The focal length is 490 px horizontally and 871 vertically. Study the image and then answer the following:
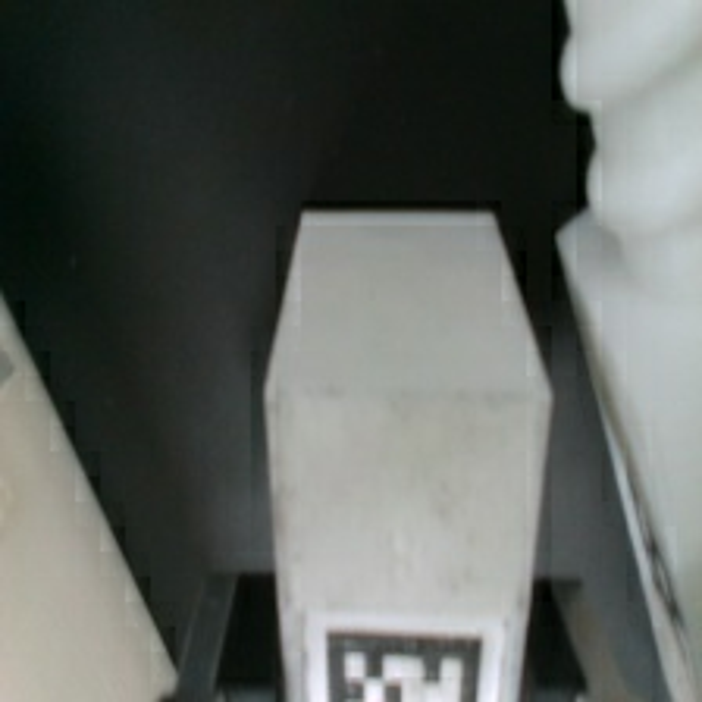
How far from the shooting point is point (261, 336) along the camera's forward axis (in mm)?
85

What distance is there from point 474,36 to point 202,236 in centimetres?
4.5

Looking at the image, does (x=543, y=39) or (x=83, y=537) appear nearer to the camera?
(x=543, y=39)

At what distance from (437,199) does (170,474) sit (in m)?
0.057

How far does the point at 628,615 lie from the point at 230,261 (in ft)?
0.281

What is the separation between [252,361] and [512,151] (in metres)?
0.047

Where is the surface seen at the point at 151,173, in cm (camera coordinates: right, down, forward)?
(-3.2, -1.5, 7.8)

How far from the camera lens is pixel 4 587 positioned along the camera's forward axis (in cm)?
7.4

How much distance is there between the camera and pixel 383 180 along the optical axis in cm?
7.7

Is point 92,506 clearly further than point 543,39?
Yes

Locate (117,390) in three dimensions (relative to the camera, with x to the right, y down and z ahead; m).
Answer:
(-0.043, 0.004, 0.089)

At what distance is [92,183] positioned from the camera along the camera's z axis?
78mm

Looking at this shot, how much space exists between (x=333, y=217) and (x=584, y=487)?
0.054 m

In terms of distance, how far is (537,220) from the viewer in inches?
3.05

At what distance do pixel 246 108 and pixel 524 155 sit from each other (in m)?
0.042

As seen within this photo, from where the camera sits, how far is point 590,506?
0.092 metres

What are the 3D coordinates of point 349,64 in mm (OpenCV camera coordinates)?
(-1, -23, 72)

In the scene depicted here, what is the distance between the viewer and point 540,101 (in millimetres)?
73

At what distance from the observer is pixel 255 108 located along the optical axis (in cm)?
7.4

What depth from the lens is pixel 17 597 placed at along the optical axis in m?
0.076
